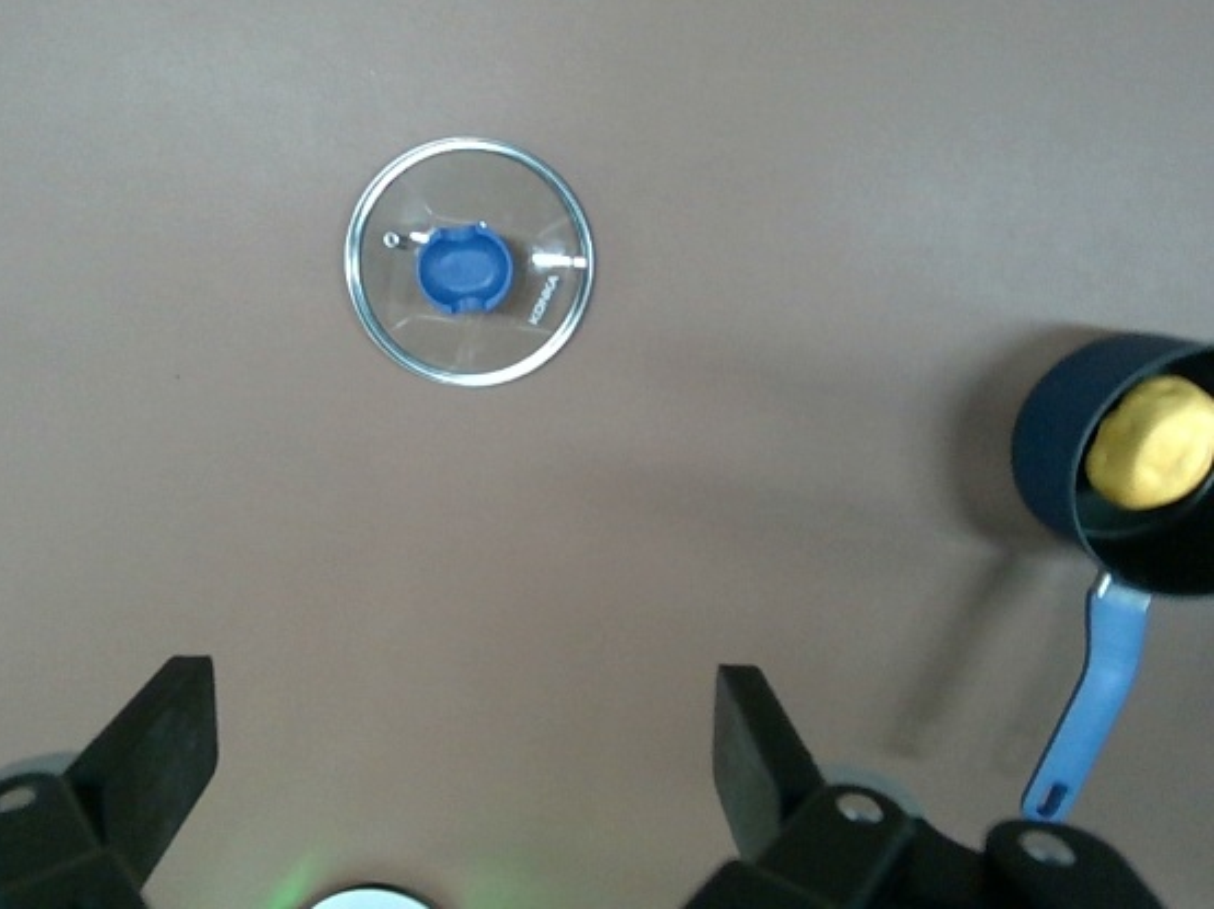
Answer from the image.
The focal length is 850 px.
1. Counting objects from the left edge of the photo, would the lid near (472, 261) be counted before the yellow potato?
yes
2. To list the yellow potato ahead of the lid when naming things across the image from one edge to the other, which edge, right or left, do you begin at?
right
